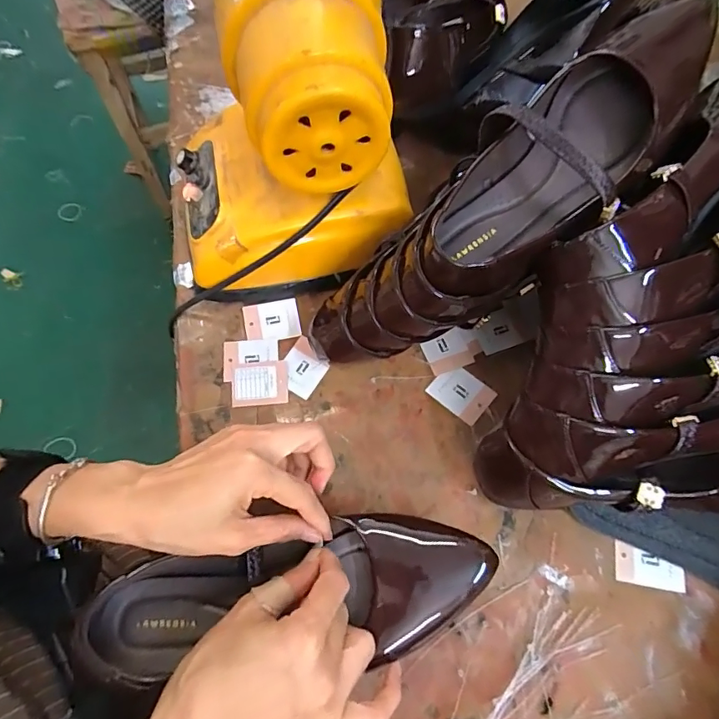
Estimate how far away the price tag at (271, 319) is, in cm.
44.6
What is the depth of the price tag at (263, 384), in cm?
42.0
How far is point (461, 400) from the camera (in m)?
0.416
